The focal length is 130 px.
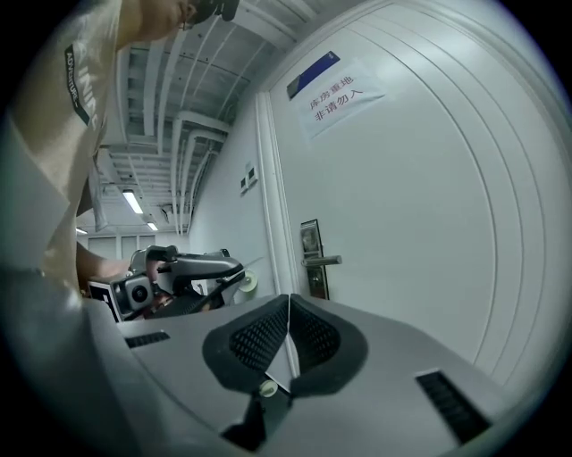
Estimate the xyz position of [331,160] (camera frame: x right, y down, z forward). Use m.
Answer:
(0.130, -0.211, 0.379)

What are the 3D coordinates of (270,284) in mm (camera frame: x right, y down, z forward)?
(-87, 265, 615)

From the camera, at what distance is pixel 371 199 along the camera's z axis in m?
0.30

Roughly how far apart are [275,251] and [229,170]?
87.8cm

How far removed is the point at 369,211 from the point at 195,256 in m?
0.36

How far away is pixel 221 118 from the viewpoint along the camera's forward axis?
39.91 inches

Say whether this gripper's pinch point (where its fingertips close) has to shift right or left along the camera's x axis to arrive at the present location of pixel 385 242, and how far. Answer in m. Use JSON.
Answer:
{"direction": "right", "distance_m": 0.237}

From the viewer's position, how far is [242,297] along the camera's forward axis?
85.5 cm

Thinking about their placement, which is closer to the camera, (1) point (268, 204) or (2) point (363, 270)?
(2) point (363, 270)

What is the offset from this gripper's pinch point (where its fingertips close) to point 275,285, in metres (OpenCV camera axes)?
(-0.046, 0.183, 0.433)

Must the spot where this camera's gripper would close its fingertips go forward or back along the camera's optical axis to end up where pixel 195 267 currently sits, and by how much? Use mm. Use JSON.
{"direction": "forward", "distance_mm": 28}

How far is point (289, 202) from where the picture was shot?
1.693 feet

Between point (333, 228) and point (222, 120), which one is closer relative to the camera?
point (333, 228)

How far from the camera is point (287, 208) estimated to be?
20.70 inches

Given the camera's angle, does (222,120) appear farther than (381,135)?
Yes

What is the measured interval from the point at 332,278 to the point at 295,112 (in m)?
0.67

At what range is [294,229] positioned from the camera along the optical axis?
49.9 centimetres

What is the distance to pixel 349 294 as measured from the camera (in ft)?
1.12

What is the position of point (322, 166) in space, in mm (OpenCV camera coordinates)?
(107, -199, 403)

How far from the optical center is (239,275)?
149mm

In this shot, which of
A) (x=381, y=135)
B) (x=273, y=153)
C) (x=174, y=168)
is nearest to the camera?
(x=381, y=135)

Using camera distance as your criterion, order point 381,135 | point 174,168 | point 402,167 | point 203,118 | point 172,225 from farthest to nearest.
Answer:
point 172,225 → point 174,168 → point 203,118 → point 381,135 → point 402,167

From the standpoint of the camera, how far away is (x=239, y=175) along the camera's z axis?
33.60 inches

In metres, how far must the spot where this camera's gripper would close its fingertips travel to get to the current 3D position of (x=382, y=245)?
0.29

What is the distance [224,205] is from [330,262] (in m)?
1.04

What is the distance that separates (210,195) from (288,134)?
55.31 inches

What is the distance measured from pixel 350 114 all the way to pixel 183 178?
2.14 metres
